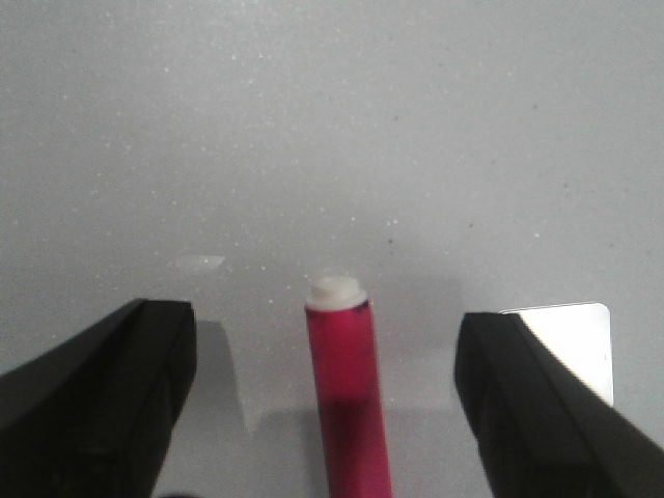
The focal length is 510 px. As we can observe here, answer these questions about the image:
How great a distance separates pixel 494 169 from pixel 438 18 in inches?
1.56

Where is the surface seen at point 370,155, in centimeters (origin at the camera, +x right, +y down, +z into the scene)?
(1.0, -1.8, 12.7)

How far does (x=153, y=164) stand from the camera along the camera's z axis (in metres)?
0.126

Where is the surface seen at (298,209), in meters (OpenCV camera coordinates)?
(-0.009, -0.004, 0.127)

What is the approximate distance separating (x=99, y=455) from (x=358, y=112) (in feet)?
0.297

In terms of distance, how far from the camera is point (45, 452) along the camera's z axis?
0.227ft

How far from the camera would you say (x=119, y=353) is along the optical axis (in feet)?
0.297

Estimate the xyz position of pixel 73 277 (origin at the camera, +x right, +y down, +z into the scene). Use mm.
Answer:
(-65, 13, 127)

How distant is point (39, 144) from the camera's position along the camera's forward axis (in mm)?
125

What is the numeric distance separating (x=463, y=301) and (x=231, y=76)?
0.081 m

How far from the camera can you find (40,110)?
0.125m

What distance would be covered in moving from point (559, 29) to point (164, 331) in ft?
0.377

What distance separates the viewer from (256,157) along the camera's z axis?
127 millimetres

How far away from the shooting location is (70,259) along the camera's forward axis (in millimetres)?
127

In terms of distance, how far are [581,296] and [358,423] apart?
6.5cm

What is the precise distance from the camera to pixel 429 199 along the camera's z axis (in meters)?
0.128

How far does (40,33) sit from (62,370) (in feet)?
0.286

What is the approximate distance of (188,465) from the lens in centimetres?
13.1
